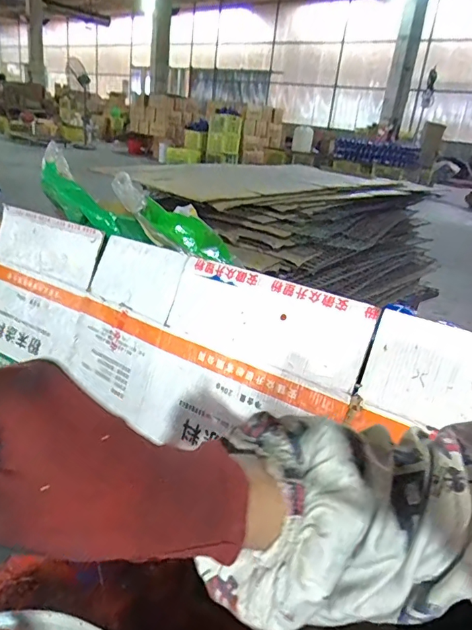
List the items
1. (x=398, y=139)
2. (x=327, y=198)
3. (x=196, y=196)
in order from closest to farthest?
(x=196, y=196) → (x=327, y=198) → (x=398, y=139)

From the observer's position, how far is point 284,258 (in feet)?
4.61

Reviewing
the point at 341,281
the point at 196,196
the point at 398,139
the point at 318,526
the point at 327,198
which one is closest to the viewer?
the point at 318,526

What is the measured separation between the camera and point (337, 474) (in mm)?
220

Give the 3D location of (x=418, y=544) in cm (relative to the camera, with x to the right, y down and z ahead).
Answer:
(8.9, 11.3, 23.0)

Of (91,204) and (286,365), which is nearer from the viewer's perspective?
(286,365)

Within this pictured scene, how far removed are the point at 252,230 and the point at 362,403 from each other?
767 millimetres

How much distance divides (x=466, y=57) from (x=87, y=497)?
2.17 meters

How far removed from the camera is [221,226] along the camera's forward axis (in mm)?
1382

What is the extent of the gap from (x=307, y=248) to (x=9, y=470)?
1.35 m

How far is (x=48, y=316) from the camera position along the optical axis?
3.642ft

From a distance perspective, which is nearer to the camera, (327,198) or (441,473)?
(441,473)

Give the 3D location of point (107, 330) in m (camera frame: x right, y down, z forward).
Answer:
(-0.274, 0.034, 0.997)

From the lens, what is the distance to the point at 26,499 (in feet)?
0.54

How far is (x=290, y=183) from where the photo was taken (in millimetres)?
1574

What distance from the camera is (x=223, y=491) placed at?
0.677 feet

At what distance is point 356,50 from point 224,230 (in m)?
1.40

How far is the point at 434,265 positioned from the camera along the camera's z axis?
2269 mm

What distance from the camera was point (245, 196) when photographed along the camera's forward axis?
1.31 meters

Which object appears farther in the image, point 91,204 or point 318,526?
point 91,204

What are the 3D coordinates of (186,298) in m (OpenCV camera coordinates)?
(-0.093, -0.031, 0.879)

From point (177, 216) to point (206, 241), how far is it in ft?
0.28

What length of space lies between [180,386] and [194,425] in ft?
0.25
